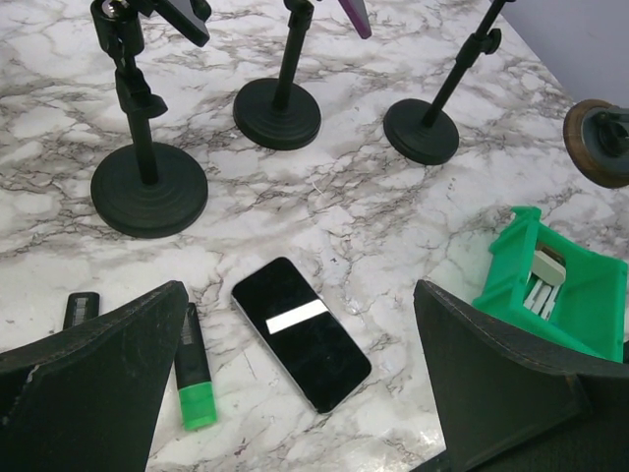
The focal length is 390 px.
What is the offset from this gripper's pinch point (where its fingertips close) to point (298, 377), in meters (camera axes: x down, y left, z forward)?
(0.104, 0.011, 0.197)

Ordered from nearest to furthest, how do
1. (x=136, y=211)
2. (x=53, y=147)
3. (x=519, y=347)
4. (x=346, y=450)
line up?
(x=519, y=347) < (x=346, y=450) < (x=136, y=211) < (x=53, y=147)

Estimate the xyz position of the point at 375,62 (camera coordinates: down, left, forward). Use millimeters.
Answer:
(-282, -92, 607)

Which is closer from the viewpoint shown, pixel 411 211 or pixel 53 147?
pixel 53 147

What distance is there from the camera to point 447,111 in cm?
59.5

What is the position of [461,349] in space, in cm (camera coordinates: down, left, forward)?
(2.9, -3.8, 10.1)

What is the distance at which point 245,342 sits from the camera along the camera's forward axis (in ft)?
1.17

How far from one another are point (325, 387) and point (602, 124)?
1.160ft

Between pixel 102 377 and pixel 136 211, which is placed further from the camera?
pixel 136 211

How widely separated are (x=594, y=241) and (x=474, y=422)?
575mm

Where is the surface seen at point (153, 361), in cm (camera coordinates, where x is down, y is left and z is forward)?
(3.7, 5.1, 11.9)

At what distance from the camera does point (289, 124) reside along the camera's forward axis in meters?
0.48

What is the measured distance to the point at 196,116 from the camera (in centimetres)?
46.5

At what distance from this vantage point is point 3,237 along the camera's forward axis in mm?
345

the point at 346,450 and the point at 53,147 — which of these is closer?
the point at 346,450

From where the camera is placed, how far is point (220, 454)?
12.23 inches

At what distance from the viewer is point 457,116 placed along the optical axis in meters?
0.59

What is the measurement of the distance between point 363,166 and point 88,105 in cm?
33.0

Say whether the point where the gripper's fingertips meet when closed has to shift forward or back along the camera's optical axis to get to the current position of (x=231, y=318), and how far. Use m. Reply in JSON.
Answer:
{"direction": "forward", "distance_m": 0.215}

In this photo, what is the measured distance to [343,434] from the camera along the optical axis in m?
0.34

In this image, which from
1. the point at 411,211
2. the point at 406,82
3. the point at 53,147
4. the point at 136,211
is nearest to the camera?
the point at 136,211

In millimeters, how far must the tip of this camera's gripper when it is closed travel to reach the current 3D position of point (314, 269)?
261

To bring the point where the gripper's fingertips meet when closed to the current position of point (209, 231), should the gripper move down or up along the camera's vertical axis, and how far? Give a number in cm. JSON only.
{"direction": "up", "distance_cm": 2.8}

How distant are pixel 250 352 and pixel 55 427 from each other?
0.29 meters

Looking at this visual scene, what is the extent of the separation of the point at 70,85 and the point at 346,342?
1.396 ft

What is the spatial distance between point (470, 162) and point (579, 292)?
22.0cm

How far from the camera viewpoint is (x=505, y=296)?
37.5cm
